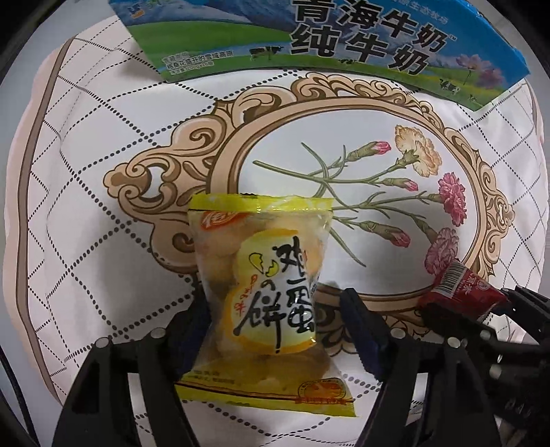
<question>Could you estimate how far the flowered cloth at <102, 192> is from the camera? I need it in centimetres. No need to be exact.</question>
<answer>approximately 11 cm</answer>
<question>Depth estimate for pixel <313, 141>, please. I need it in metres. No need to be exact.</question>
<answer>approximately 0.13 m</answer>
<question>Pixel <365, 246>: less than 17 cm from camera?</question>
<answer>yes</answer>
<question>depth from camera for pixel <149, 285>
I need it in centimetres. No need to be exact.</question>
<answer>approximately 10 cm</answer>
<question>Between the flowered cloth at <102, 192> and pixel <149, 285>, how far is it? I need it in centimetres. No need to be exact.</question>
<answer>approximately 7 cm</answer>
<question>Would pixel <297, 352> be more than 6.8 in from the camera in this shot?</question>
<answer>no</answer>
